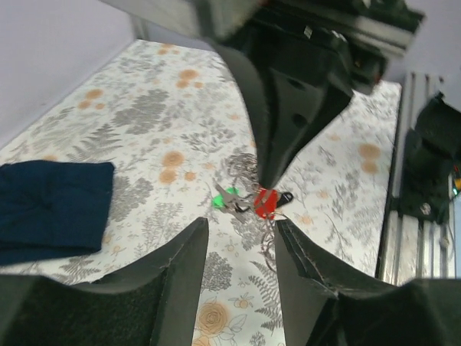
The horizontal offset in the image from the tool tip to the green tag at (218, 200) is 4 cm to the left.
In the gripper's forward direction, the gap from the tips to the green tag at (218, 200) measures 21 cm.
